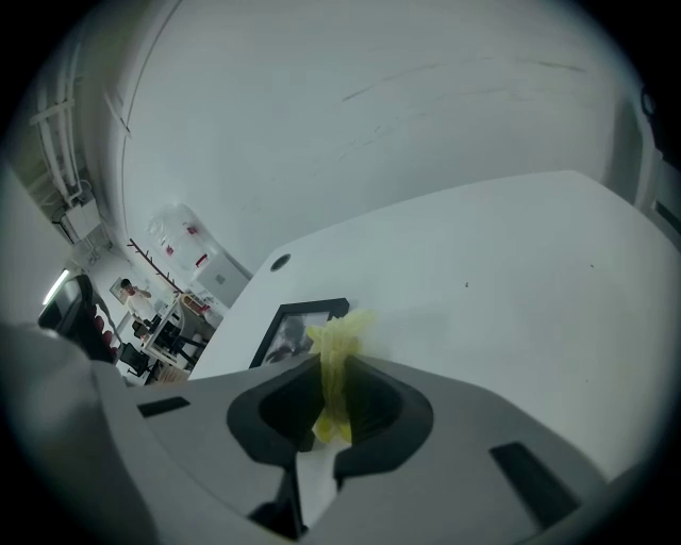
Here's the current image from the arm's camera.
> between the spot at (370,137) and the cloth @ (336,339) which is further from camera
Looks like the spot at (370,137).
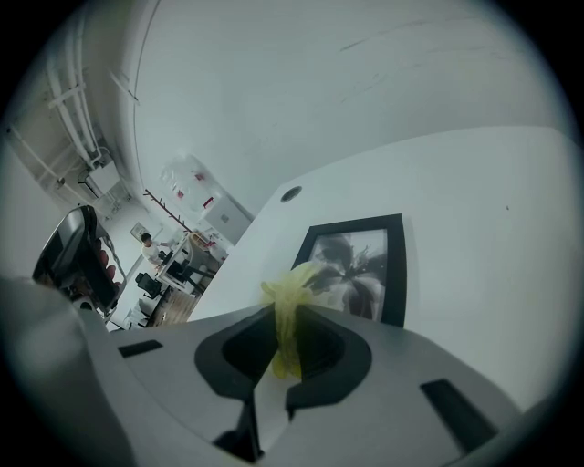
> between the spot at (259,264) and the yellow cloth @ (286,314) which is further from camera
Looks like the spot at (259,264).
